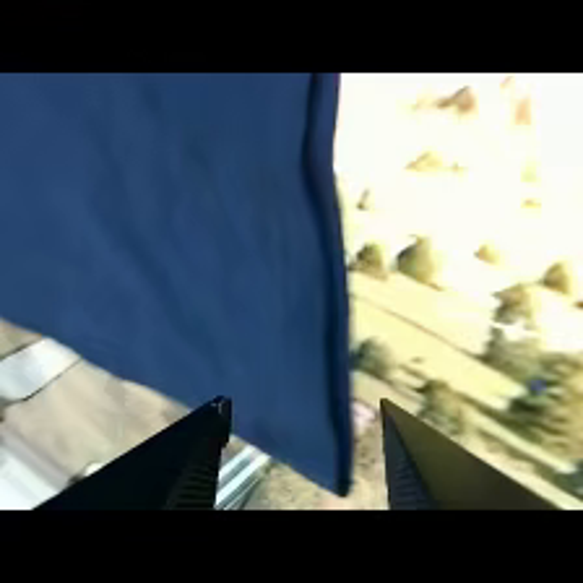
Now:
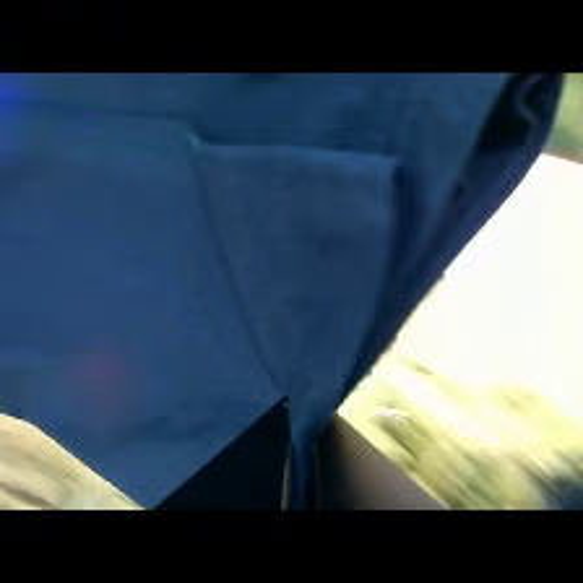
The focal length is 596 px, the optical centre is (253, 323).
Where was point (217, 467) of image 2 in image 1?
on the gripper
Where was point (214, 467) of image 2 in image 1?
on the gripper
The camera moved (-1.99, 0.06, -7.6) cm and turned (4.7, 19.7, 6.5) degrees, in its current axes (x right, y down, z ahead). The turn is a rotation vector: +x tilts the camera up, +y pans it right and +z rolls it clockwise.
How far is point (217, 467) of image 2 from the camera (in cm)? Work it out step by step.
Same point in image 1: it moves with the camera, so can't triangulate
Depth ≈ 12.0 cm
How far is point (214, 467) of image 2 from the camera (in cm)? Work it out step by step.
Same point in image 1: it moves with the camera, so can't triangulate
Depth ≈ 12.0 cm
